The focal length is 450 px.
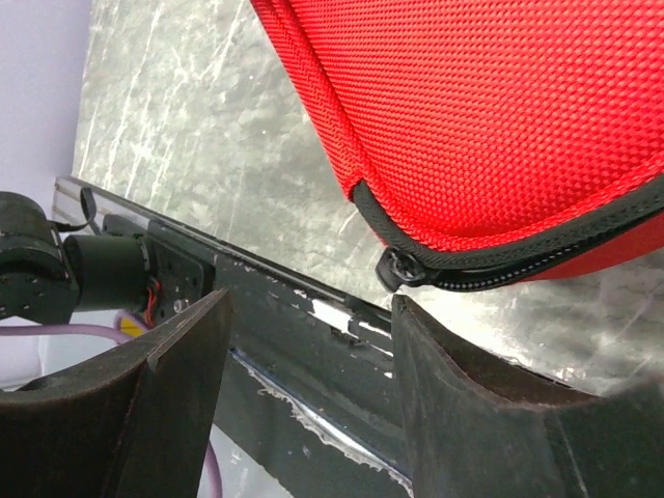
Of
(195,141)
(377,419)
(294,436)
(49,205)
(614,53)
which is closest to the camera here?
(614,53)

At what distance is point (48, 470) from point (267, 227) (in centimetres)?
24.5

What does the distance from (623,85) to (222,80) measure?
30.6 cm

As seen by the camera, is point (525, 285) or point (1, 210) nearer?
point (525, 285)

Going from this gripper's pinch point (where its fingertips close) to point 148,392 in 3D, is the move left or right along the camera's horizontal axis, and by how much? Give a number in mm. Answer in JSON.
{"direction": "left", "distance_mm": 26}

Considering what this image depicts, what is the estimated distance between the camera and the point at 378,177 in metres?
0.12

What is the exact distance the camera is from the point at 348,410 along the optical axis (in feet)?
0.80

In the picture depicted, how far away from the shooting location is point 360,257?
24.3 cm

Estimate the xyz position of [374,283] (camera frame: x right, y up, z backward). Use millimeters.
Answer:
(22, -18, -236)

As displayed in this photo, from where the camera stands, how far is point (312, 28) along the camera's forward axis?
143 millimetres

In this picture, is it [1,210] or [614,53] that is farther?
[1,210]

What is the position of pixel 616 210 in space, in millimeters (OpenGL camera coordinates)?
(51, 7, -80)

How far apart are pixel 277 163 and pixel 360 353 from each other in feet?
0.43

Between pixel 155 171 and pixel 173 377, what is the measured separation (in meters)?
0.35

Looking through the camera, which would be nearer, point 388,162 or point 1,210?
point 388,162

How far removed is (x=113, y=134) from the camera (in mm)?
475

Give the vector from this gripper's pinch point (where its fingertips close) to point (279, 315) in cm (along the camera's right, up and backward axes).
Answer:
(-2.6, -2.4, -13.5)

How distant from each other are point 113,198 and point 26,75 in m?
0.22

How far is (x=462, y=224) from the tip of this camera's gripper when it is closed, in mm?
63

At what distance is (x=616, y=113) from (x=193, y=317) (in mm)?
102

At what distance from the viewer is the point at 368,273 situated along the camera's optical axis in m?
0.24

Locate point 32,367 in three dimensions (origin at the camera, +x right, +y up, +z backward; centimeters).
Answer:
(-42.0, -16.7, -62.1)

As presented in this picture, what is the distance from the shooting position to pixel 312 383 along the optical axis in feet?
0.86

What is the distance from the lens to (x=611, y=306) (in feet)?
0.54

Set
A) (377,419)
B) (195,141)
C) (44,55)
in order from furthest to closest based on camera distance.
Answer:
1. (44,55)
2. (195,141)
3. (377,419)

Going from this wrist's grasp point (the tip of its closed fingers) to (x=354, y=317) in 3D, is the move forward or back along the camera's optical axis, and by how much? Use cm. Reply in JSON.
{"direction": "forward", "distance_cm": 9.4}

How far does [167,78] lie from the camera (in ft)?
1.30
